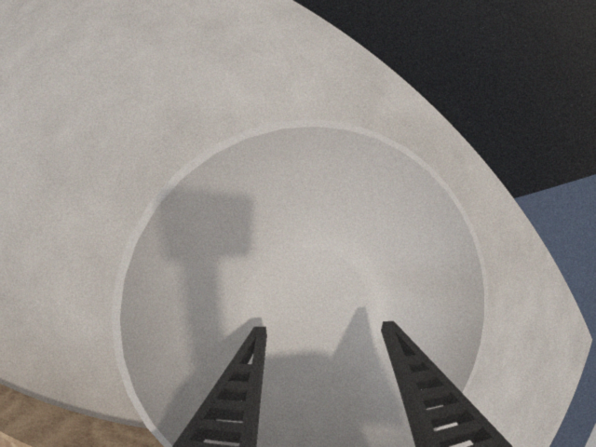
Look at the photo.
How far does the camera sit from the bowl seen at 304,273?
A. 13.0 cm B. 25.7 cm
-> A
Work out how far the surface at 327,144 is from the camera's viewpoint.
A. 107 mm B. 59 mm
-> A
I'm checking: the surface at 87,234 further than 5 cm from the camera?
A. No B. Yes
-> B
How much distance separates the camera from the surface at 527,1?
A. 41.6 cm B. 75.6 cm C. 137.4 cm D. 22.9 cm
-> D
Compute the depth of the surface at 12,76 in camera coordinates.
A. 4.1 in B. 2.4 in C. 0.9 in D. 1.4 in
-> A
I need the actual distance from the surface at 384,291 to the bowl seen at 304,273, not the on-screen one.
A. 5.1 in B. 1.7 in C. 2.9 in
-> B
